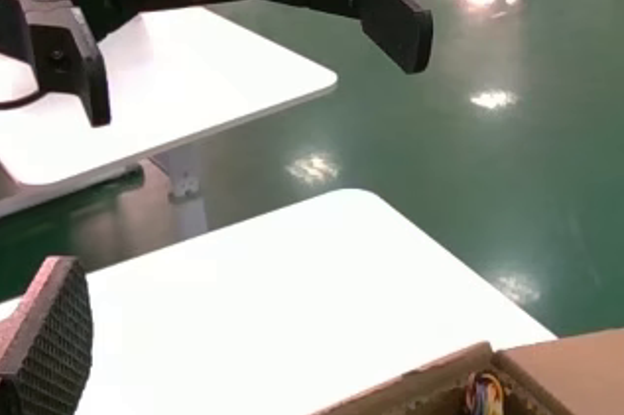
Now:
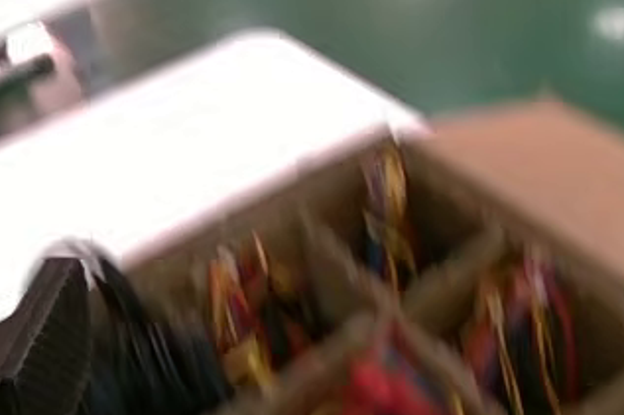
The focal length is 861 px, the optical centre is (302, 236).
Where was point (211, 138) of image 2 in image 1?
[300, 291]
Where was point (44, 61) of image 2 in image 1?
[132, 165]
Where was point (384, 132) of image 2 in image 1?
[486, 354]
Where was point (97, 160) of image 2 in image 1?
[190, 299]
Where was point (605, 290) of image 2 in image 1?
out of view
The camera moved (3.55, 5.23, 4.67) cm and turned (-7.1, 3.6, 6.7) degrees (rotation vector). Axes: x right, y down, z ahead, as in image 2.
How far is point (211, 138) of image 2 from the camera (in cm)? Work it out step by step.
In image 1: (300, 291)
Lens distortion: small
Corrected for the turn = (300, 291) rotated by (7.1, -3.6, -6.7) degrees = (246, 187)
Parallax in y = 187 - 138 = 49 px
Pixels from centre = 187 - 236 = -49 px
Depth = (focal length * move down - pixels from centre * move ahead) / parallax = (861 * 5.23 - (-49) * 4.67) / 49 = (4503.03 - (-228.83)) / 49 = 4731.86 / 49 = 96.6 cm
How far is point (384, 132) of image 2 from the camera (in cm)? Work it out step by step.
In image 1: (486, 354)
Lens distortion: small
Corrected for the turn = (486, 354) rotated by (7.1, -3.6, -6.7) degrees = (435, 227)
Parallax in y = 227 - 132 = 95 px
Pixels from centre = 227 - 236 = -9 px
Depth = (focal length * move down - pixels from centre * move ahead) / parallax = (861 * 5.23 - (-9) * 4.67) / 95 = (4503.03 - (-42.03)) / 95 = 4545.06 / 95 = 47.8 cm
